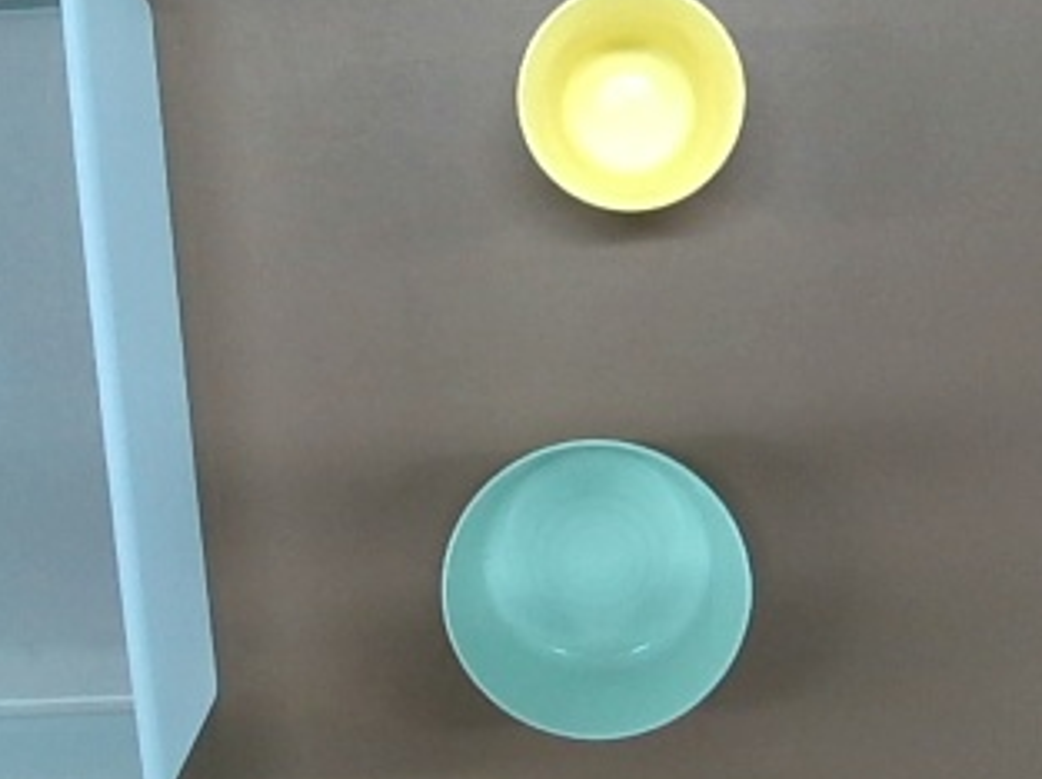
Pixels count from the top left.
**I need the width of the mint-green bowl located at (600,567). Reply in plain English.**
That'd be about 12.2 centimetres.

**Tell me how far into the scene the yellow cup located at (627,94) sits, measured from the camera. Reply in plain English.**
About 50.8 centimetres.

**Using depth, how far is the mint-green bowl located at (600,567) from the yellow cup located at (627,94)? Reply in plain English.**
I'd say 19.6 centimetres.

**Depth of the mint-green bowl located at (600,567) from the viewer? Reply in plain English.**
54.5 centimetres from the camera.

